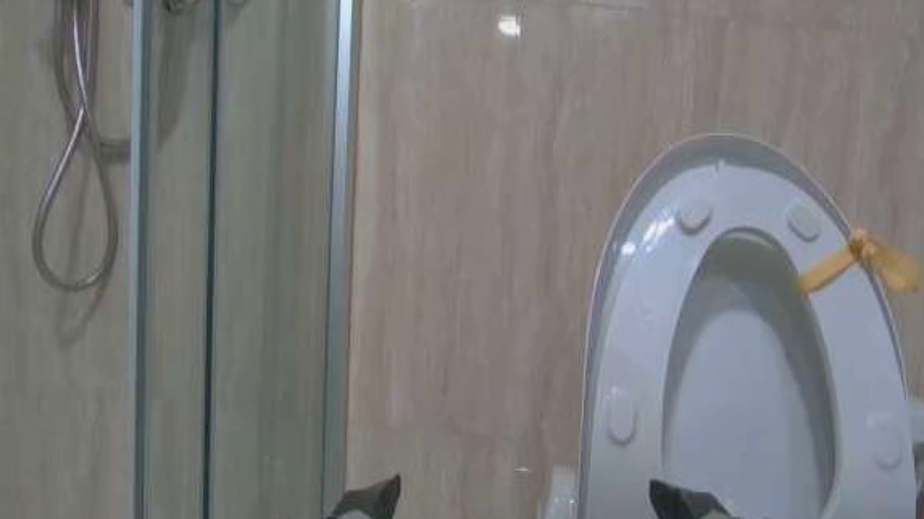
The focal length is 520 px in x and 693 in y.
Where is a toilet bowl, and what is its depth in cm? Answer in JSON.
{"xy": [744, 387], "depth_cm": 68.9}
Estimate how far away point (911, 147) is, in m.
0.948
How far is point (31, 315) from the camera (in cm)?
97.8
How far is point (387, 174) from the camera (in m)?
0.997
